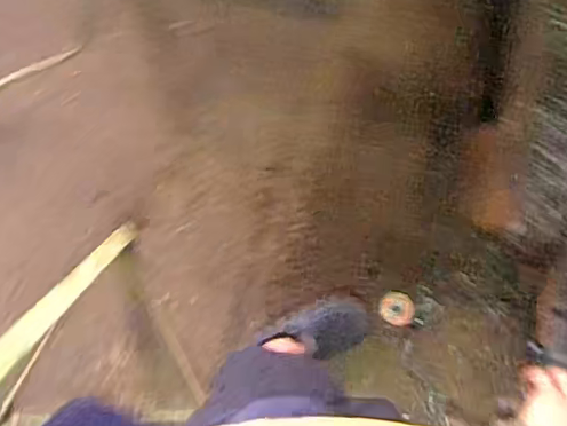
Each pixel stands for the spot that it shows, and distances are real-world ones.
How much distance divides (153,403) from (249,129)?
1.951 ft

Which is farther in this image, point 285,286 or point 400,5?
point 285,286

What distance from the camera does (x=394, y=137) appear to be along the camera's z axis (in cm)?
143.9

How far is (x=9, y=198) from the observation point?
1.470 m

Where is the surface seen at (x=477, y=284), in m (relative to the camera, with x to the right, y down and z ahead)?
(0.424, 0.155, 1.416)

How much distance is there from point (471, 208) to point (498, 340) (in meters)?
0.281

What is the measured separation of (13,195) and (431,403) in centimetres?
100.2

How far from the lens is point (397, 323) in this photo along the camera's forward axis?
1.483 metres

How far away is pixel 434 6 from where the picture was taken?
133.9cm

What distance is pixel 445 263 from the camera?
1448mm

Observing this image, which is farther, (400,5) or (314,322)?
(314,322)

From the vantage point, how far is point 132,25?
4.809 feet

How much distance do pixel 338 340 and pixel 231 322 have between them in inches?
9.50

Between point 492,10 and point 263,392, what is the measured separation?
94.6 centimetres

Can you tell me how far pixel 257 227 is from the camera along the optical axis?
1.510 m

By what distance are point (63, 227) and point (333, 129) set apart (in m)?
0.626

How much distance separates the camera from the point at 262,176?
4.969 ft

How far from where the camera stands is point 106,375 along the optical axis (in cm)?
143.4

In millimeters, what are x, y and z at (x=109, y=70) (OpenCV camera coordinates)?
(-382, -319, 1483)

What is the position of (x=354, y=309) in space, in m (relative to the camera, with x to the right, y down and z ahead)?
(0.166, 0.214, 1.506)
